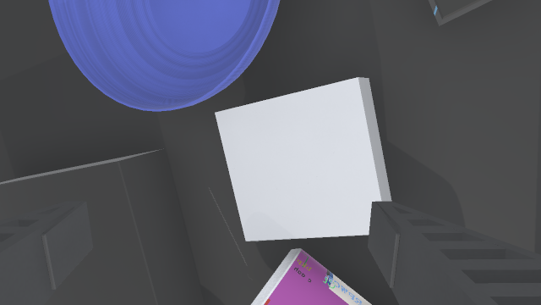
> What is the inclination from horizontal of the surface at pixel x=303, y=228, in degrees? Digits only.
0
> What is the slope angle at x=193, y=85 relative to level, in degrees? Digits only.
47
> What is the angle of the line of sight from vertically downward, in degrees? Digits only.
25
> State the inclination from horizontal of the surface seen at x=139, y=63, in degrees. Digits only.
46
